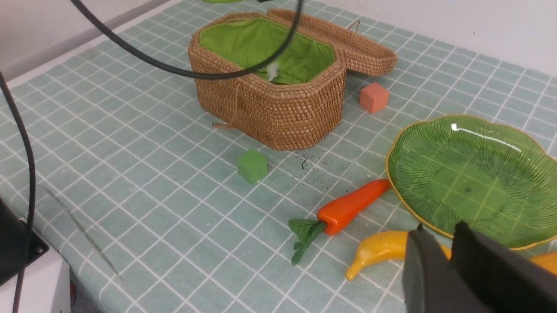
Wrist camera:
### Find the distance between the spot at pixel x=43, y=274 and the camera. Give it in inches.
About 21.0 in from the camera.

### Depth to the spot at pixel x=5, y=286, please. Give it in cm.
Maybe 51.9 cm.

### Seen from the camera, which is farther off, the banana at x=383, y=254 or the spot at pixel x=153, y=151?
The more distant is the spot at pixel x=153, y=151.

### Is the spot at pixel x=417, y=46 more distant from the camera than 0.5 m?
yes

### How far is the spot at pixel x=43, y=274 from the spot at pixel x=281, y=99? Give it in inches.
About 15.9 in, straight-line.

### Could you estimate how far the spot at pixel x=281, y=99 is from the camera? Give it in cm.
Depth: 58.1 cm.

